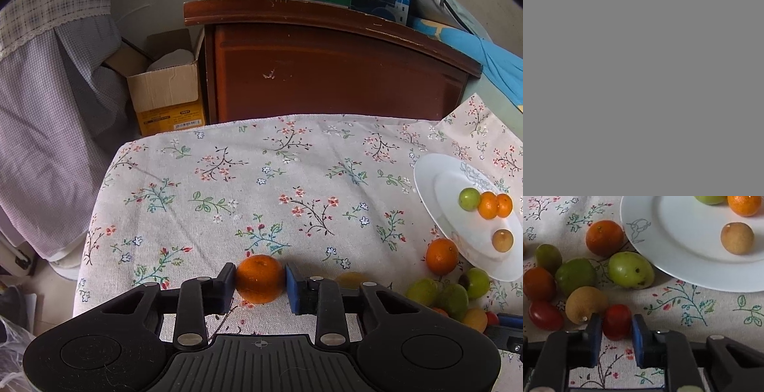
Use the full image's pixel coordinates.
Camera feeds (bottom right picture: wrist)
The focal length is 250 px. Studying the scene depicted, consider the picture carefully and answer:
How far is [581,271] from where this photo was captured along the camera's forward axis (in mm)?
187

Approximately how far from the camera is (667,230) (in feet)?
0.728

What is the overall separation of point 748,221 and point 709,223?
39mm

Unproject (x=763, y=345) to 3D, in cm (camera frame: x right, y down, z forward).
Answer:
(8.3, 3.8, 15.8)

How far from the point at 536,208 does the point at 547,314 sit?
0.171m

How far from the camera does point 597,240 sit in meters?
0.207

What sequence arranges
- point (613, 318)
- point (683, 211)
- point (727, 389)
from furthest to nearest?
1. point (683, 211)
2. point (613, 318)
3. point (727, 389)

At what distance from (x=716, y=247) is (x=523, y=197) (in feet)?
0.869

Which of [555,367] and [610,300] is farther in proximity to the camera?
[610,300]

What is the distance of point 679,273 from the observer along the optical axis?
184mm

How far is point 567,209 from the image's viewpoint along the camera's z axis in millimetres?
263

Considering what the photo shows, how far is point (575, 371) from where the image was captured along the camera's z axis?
0.164 m

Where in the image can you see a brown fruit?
[736,238]

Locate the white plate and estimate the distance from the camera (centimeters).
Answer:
[686, 249], 20.7 centimeters

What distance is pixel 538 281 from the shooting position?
0.605 ft

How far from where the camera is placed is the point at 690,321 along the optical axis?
0.580 ft

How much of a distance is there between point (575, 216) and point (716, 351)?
0.735 feet

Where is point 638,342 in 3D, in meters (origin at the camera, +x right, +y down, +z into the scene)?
(-0.002, 0.021, 0.106)

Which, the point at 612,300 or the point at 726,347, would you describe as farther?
the point at 612,300

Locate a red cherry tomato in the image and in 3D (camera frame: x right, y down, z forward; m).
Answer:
(617, 320), at (-0.016, 0.017, 0.156)
